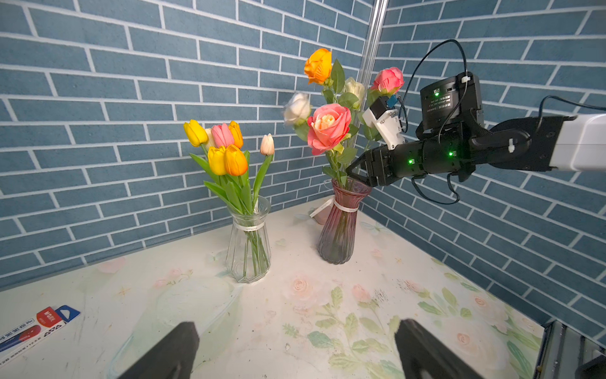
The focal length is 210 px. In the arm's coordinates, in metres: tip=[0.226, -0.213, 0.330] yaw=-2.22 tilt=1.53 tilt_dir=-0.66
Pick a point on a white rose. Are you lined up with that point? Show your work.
White rose: pixel (297, 109)
Spot straight below the gripper: below the picture
Gap right in the picture ≈ -0.002 m
Gap up in the picture ≈ 0.349 m
Picture right, in the arm's axes = (cos(yaw), sin(yaw)) = (cos(-2.22), sin(-2.22)) = (-0.605, -0.797)
Picture up, in the arm's axes = (-sin(yaw), cos(yaw)) = (0.797, -0.605)
Move = gap right × picture right + gap up × picture up = -0.002 × (-0.605, -0.797) + 0.349 × (0.797, -0.605) = (0.279, -0.210) m
New position = tip + move = (0.226, -0.213) + (0.279, -0.210) = (0.505, -0.423) m
Length of the move = √(0.279² + (-0.210)²) = 0.349 m
Lined up (within 0.02 m)? 0.349 ≥ 0.02, so no
